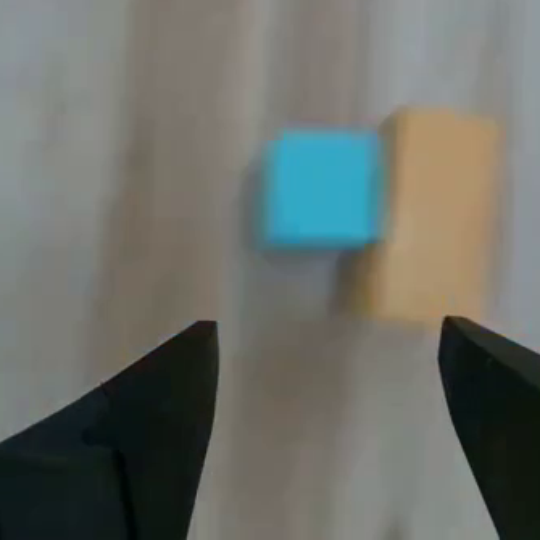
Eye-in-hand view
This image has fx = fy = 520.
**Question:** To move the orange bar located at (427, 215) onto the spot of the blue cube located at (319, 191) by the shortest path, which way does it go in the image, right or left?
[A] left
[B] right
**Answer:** A

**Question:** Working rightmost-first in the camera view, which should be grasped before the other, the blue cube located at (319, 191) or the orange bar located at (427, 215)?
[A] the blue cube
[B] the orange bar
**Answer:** B

